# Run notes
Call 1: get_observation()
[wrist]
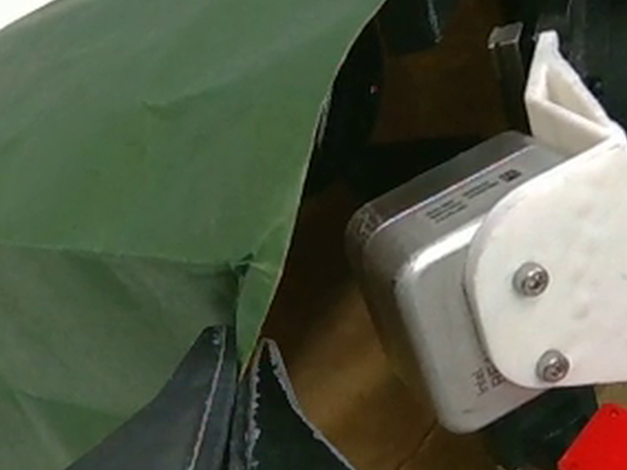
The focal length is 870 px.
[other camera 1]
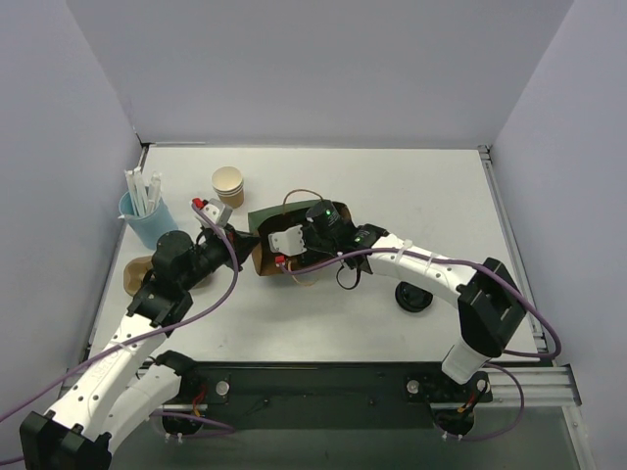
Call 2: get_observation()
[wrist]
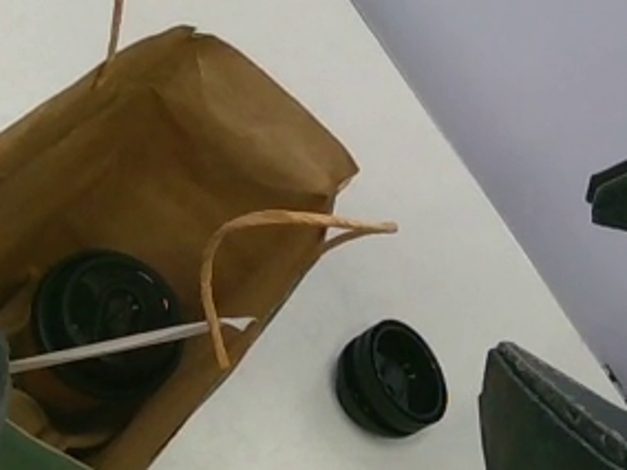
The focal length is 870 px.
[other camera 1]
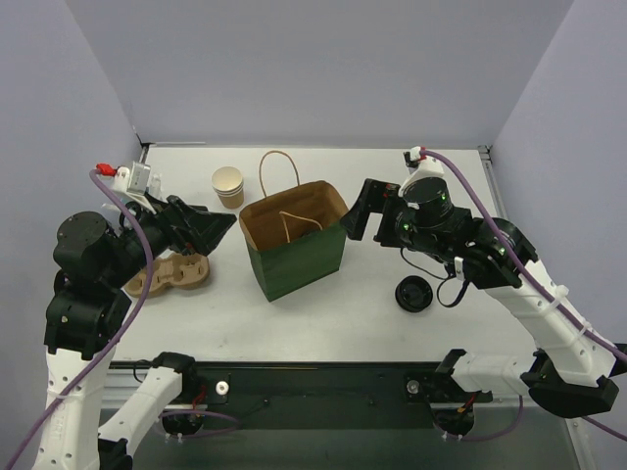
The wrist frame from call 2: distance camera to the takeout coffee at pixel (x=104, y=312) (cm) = 47.3
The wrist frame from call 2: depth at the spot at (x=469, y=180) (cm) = 96.2
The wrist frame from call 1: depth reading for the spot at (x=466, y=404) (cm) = 15.4
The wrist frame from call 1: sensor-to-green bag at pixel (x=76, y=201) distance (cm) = 16.1
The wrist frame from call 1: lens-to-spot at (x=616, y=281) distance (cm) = 15.2
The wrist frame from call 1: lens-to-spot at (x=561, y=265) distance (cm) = 14.8
